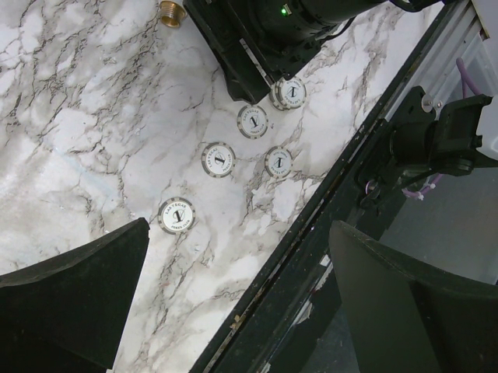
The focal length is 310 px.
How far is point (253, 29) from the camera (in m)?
0.24
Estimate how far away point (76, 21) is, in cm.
26.9
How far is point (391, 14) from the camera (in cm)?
45.0
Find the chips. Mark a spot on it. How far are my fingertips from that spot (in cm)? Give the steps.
Where the fingertips would meet: at (238, 228), depth ≈ 14.9 cm
Chips: at (219, 159), depth ≈ 34.2 cm
Forward = object depth - fingertip depth = 34.2 - 14.9 = 19.3 cm
Right of the fingertips ≈ -3.0 cm
Down from the fingertips ≈ -5.3 cm
Distance = √(forward² + right² + down²) = √(19.3² + (-3.0)² + (-5.3)²) = 20.2 cm
